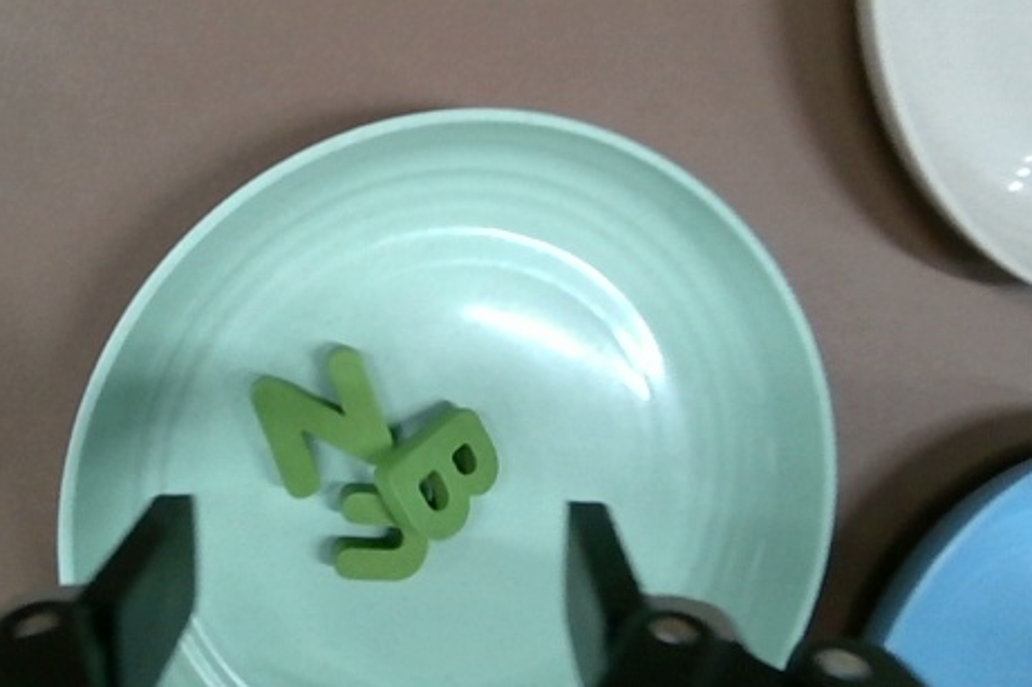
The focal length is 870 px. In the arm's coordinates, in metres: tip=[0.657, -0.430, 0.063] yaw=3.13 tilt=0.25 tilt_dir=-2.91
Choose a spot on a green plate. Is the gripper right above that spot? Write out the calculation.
Green plate: pixel (524, 269)
Spot straight below the gripper: (337, 468)
Offset right in the image: about 0.051 m
Offset up in the image: about 0.050 m
Image right, in the arm's axes = (cos(yaw), sin(yaw)) = (cos(3.13), sin(3.13)) = (-1.000, 0.012)
Image up, in the arm's axes = (-sin(yaw), cos(yaw)) = (-0.012, -1.000)
Move = offset right * image right + offset up * image up = 0.051 * (-1.000, 0.012) + 0.050 * (-0.012, -1.000) = (-0.052, -0.049) m
Target = tip + move = (0.657, -0.430) + (-0.052, -0.049) = (0.605, -0.479) m
Distance to move = sqrt((-0.052)^2 + (-0.049)^2) = 0.071 m
Lined up (within 0.02 m)? 0.071 >= 0.02, so no
